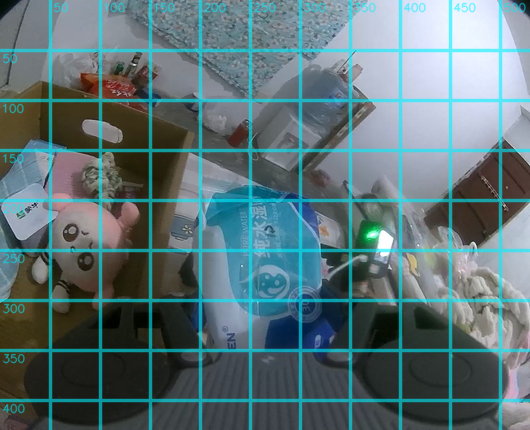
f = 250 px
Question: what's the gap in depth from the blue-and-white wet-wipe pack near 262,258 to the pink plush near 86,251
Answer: 0.05 meters

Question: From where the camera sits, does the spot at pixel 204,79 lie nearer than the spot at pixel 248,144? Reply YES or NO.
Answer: YES

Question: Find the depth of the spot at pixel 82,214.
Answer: 0.18 meters

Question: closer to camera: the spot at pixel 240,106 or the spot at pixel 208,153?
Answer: The spot at pixel 208,153

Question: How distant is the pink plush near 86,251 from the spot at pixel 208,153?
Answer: 1.22 meters

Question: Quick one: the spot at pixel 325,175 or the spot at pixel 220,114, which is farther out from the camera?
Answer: The spot at pixel 325,175

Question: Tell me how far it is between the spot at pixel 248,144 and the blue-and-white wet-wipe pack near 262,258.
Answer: 1.61 meters

